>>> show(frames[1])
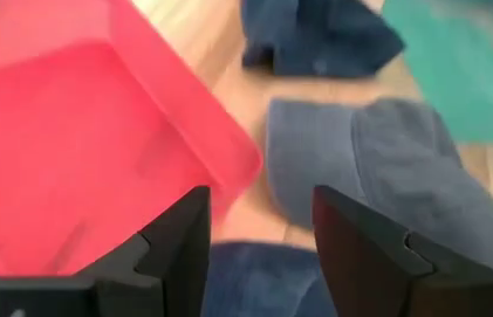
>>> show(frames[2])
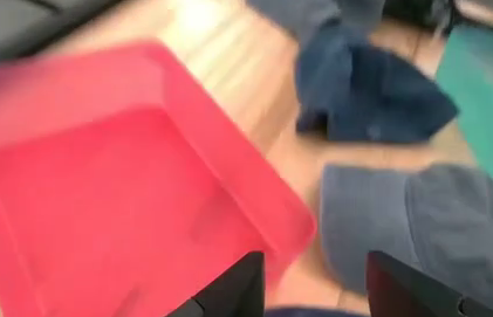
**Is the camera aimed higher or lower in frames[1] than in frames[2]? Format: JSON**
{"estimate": "lower"}

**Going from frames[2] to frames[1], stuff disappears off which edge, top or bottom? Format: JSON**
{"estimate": "top"}

